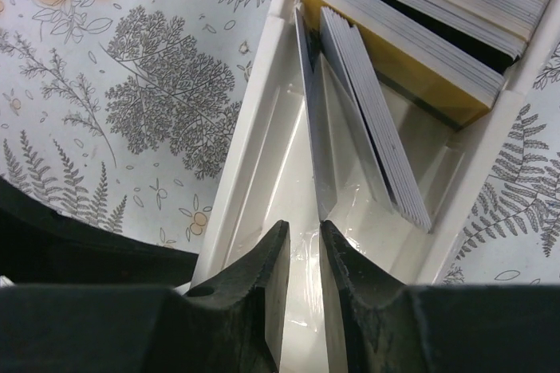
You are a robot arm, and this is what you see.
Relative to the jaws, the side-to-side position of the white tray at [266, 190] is two centimetres to the left.
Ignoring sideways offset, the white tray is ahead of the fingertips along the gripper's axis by four centimetres.
